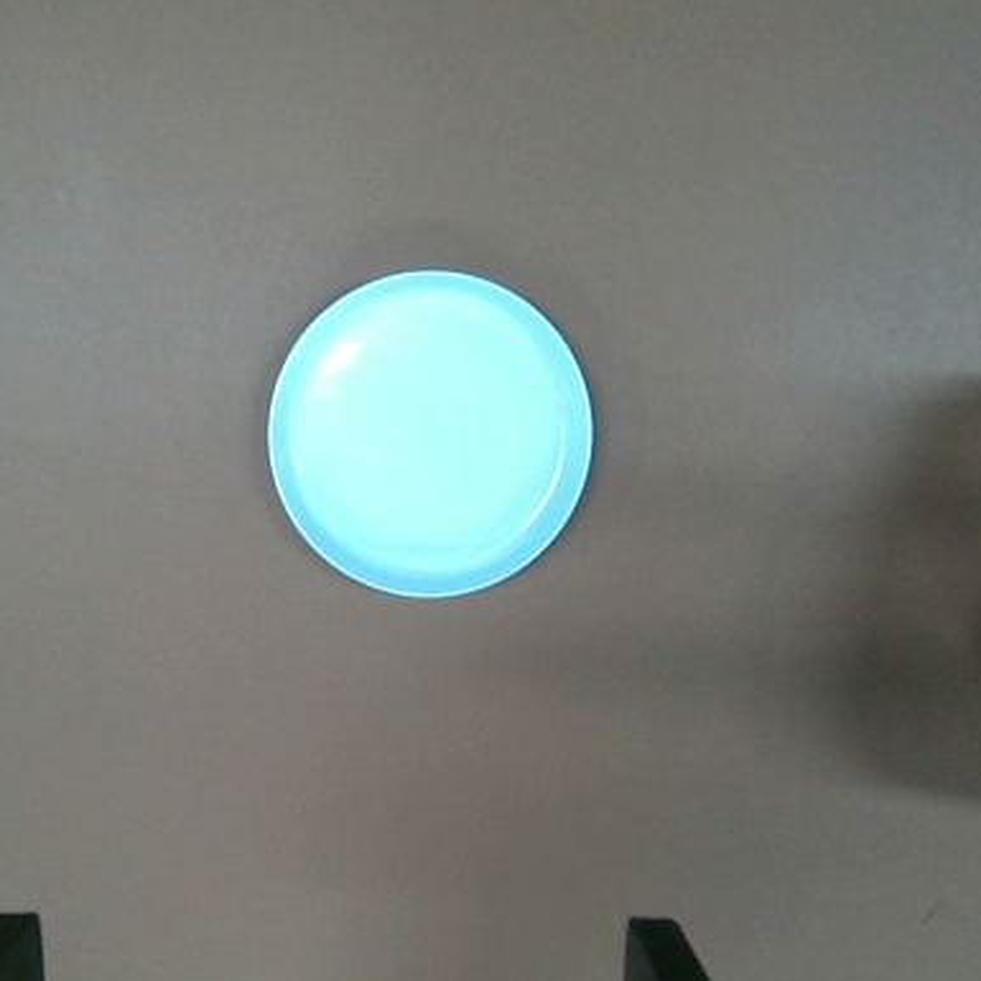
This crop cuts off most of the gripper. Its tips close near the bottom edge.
In the direction the gripper is pointing, how far off is the light blue plate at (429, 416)? 16.8 in.
Could you tell me the side and height adjustment to line the gripper up with the light blue plate? Right by 1.2 in, then up by 5.2 in.
